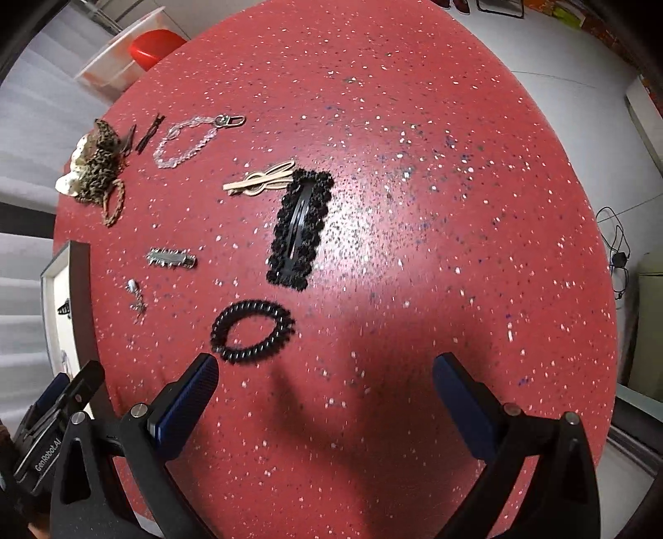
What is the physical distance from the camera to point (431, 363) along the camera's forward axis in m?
0.144

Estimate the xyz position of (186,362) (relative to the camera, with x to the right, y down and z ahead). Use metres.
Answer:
(-0.114, 0.066, 0.183)

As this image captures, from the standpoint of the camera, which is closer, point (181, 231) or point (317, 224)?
point (317, 224)

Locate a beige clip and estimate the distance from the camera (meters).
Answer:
[261,182], 0.170 meters

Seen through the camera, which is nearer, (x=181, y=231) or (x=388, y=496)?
(x=388, y=496)

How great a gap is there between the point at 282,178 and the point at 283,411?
0.542 ft

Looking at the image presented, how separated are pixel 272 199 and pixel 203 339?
11.7 cm

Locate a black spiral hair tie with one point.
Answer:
(251, 331)

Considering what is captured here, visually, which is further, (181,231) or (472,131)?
(181,231)

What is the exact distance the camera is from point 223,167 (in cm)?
18.1

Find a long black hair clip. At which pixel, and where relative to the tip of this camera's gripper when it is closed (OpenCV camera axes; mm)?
[300,227], offset (-16, -72, 30)

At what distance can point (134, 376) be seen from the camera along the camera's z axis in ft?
0.657

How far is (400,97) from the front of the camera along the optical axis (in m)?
0.152

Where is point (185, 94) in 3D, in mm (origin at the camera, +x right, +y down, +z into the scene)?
(-161, -220, 203)

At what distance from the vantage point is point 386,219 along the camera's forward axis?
0.153 metres

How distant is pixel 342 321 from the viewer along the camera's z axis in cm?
15.7

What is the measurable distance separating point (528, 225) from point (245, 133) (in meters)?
0.227

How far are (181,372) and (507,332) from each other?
251mm

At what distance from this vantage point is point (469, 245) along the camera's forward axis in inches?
5.53

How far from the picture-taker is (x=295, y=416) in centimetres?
16.1
